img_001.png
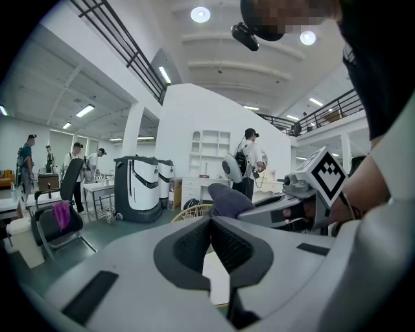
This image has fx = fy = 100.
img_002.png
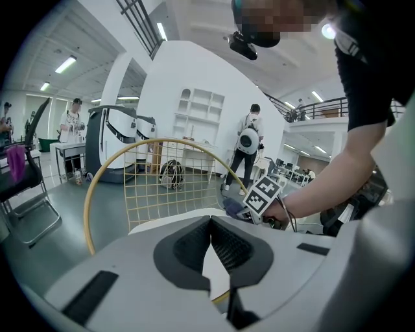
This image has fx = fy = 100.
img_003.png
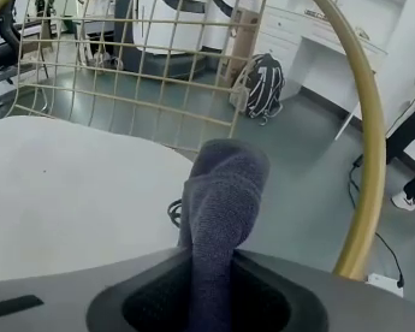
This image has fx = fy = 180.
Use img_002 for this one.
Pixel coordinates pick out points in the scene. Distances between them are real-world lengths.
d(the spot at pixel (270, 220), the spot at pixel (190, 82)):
272 centimeters
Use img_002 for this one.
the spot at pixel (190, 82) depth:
183 centimeters
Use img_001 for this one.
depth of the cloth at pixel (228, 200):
17 centimeters
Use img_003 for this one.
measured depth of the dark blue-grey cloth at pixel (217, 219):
8 centimeters
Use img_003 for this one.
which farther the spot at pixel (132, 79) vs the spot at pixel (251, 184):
the spot at pixel (132, 79)
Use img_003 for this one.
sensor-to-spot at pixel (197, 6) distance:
117 centimeters
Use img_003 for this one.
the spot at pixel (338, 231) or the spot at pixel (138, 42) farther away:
the spot at pixel (138, 42)
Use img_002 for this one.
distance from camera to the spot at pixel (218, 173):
249 centimeters
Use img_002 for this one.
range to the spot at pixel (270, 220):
24 centimeters
